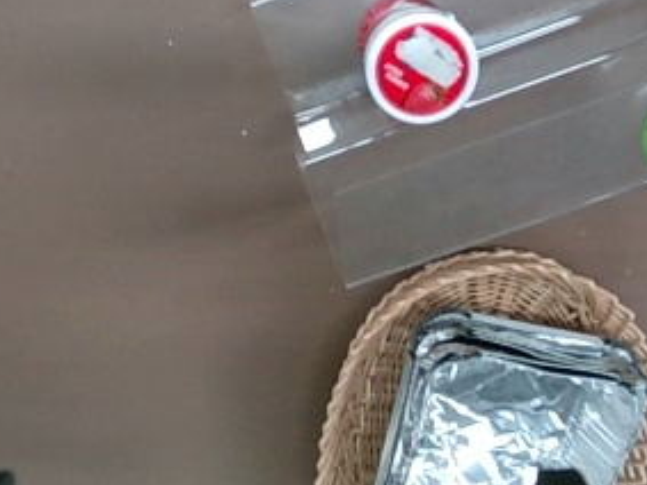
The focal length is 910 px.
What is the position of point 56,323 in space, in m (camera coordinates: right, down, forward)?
(-0.188, 0.056, 0.650)

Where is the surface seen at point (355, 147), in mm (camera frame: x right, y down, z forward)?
(21, -62, 588)

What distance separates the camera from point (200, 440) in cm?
69.0

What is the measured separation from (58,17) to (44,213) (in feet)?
0.441

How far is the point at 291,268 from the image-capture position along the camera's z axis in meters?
0.641

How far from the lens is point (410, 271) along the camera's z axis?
2.077 ft

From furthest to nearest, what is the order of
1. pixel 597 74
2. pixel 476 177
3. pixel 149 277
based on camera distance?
pixel 149 277
pixel 597 74
pixel 476 177

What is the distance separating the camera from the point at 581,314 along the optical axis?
628mm

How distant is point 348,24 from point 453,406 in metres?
0.251

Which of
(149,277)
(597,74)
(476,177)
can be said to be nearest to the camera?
(476,177)

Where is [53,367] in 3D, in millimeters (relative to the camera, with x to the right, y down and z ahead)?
(-192, 88, 663)

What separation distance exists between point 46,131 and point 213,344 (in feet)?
0.621

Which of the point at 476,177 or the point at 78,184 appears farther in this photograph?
the point at 78,184

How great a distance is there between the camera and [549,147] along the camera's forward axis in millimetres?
514

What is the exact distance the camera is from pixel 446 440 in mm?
589

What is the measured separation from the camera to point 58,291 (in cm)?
64.1

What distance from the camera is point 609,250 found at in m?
0.637

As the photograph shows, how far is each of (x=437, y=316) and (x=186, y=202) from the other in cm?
18.6

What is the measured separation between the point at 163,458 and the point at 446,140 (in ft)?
1.046

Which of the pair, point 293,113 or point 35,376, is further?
point 35,376

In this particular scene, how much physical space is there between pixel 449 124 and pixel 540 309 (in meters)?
0.149

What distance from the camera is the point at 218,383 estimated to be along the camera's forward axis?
673 millimetres
